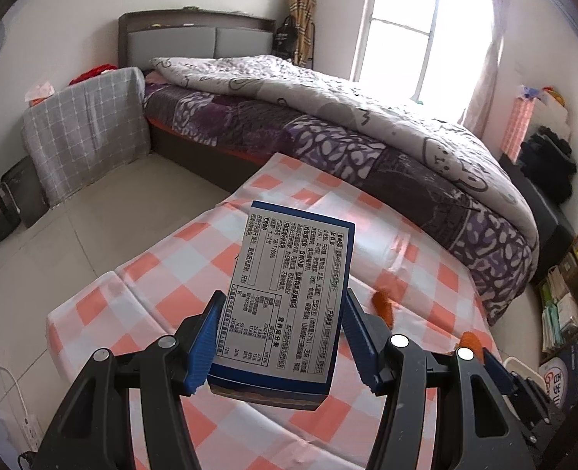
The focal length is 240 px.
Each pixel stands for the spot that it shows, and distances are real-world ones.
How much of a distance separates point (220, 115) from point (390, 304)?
0.753 meters

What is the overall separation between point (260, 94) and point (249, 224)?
789 mm

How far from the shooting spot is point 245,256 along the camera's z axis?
111mm

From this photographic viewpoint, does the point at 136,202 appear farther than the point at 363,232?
Yes

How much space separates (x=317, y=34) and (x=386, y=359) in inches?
117.89

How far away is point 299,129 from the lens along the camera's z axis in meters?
0.611

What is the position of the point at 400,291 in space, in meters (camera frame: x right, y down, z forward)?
(0.184, 0.092, 0.355)

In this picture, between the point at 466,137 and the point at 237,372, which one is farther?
the point at 466,137

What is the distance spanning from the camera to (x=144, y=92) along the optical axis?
0.882m

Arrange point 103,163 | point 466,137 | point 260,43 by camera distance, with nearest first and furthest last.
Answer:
point 103,163
point 466,137
point 260,43

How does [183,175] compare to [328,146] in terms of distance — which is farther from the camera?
[183,175]

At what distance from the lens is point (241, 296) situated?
104 mm

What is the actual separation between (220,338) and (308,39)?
112.83 inches

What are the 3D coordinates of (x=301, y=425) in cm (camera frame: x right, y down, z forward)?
(1.6, 21.4, 20.6)

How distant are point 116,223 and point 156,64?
970 millimetres

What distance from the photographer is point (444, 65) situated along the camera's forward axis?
151.4cm

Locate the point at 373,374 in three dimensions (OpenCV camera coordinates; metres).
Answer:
(0.028, 0.046, 0.065)

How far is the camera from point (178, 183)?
95.6 centimetres

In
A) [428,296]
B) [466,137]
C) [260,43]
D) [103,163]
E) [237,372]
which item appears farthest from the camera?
[260,43]

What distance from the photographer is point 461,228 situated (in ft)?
1.488

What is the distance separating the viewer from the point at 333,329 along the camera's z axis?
4.04 inches

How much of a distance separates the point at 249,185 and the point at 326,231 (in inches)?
17.59

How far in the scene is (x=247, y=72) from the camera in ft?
4.007
